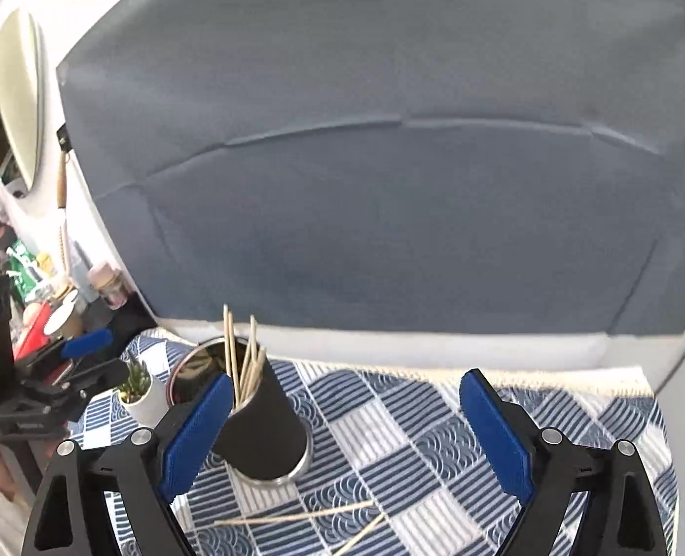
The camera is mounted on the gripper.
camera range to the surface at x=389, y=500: 271 mm.
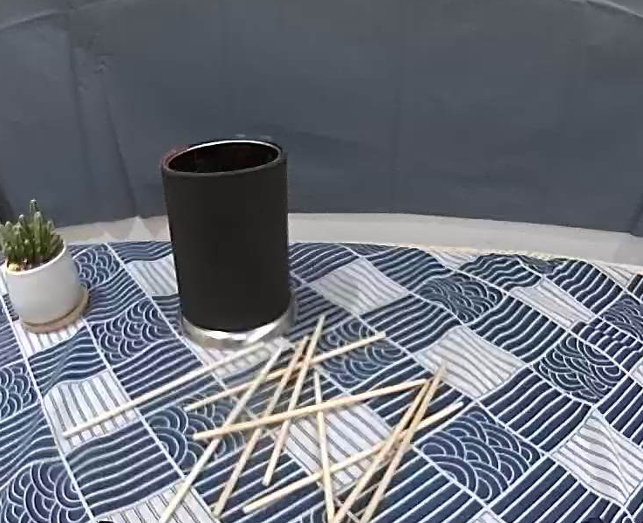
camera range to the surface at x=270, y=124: 644 mm.
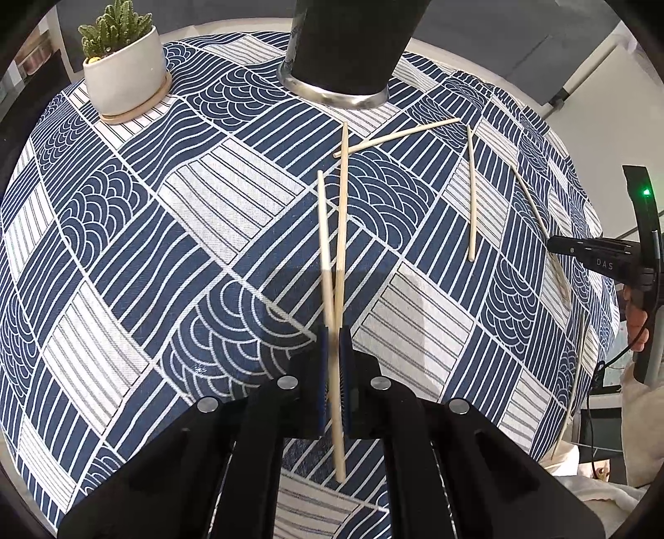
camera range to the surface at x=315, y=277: 145 mm.
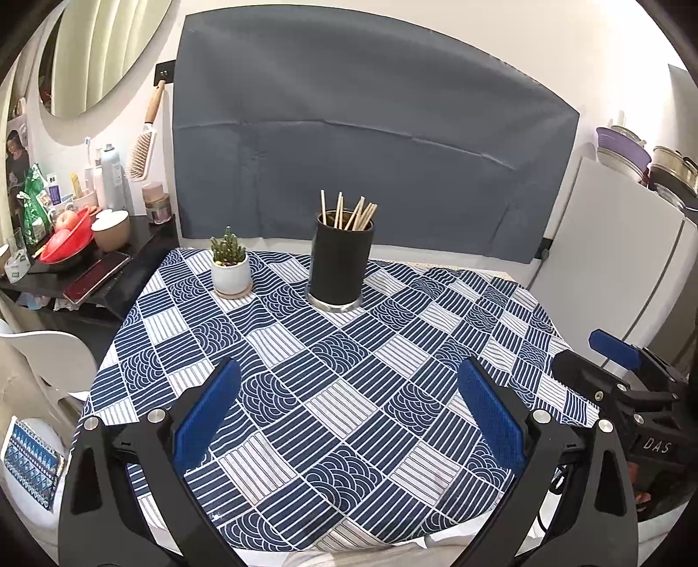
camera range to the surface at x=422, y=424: 335 mm.
